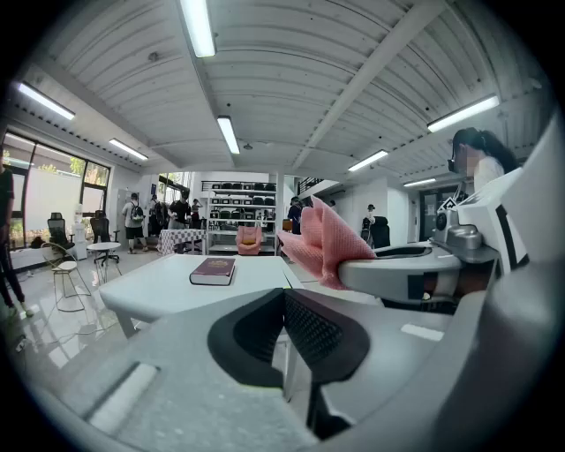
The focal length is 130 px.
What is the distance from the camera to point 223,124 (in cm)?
178.4

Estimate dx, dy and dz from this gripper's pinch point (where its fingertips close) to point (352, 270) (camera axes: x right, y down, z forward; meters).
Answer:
(0.058, -0.010, 0.003)

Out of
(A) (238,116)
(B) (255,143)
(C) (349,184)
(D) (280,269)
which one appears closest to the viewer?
(D) (280,269)

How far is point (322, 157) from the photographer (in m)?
3.648

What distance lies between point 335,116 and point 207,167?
4101 mm

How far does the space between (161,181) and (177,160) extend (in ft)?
9.382

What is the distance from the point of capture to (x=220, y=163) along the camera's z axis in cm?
409.1

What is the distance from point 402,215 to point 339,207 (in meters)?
2.865

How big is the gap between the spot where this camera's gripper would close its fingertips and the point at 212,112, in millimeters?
2628

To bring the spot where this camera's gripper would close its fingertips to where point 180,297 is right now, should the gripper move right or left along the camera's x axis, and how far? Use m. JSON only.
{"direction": "left", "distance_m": 0.364}

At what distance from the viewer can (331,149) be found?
3182 millimetres

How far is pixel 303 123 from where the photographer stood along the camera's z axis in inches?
89.13

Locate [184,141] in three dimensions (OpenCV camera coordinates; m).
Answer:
(-2.369, -2.012, 2.527)

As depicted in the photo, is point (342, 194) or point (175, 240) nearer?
point (175, 240)

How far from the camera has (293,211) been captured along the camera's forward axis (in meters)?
3.304

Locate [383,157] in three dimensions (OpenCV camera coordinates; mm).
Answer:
(2906, -1900, 3043)

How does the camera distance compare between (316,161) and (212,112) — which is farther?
(316,161)

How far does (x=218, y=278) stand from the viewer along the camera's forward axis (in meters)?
0.489

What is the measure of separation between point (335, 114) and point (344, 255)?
2.624 meters

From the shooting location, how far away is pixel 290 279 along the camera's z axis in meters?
0.604

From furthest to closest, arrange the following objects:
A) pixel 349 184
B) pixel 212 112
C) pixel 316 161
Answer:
pixel 349 184, pixel 316 161, pixel 212 112

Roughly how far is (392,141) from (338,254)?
3885 mm

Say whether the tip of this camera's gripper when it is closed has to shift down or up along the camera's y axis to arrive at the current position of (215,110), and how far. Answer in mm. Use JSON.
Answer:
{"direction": "up", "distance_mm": 1978}

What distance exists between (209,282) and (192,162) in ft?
16.210

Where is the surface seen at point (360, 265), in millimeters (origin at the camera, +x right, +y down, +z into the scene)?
(71, 38, 108)

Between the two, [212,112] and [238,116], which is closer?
[212,112]

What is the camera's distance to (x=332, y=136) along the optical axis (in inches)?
102.12
